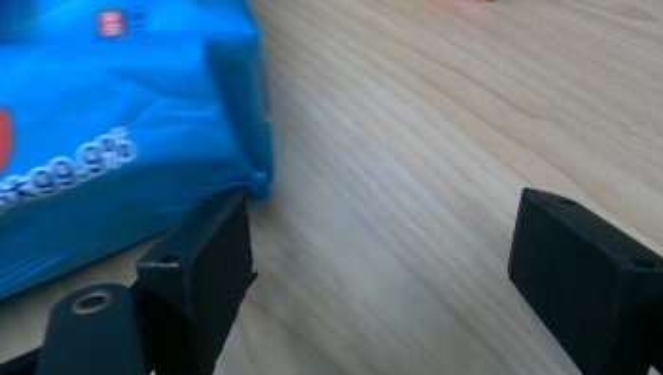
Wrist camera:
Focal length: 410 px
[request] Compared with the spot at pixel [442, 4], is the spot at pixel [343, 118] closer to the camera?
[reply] Yep
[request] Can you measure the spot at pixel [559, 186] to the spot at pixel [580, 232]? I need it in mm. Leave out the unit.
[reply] 76
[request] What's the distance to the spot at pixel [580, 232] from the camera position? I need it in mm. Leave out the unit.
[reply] 74
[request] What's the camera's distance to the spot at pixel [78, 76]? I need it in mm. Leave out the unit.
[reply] 107
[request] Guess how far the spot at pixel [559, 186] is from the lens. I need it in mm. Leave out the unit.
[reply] 141
